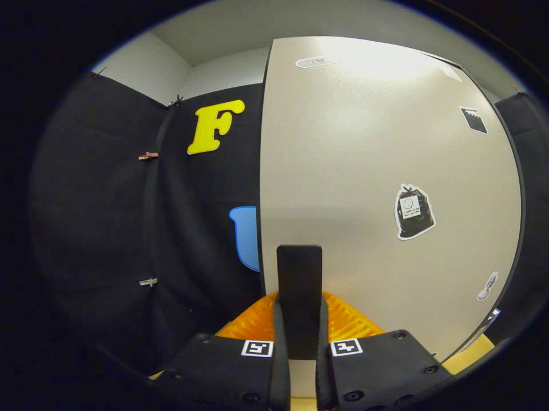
Guess how far pixel (195, 264) is from the lens.
Answer: Approximately 71.6 cm
Guess how far the cabinet door near (366, 171) is from the lens.
Answer: Approximately 14.8 cm
Guess how far pixel (444, 233) is from the lens.
Answer: Approximately 11.9 cm
Guess how far pixel (270, 132) is from the lens.
Answer: Approximately 17.5 cm
Guess how far pixel (186, 186) is from the lens.
Answer: Approximately 75.9 cm
Guess how far pixel (368, 118) is from the lens.
Answer: Approximately 14.9 cm
Which of pixel (429, 222) and pixel (159, 167) is the camera farther from?
Answer: Pixel (159, 167)
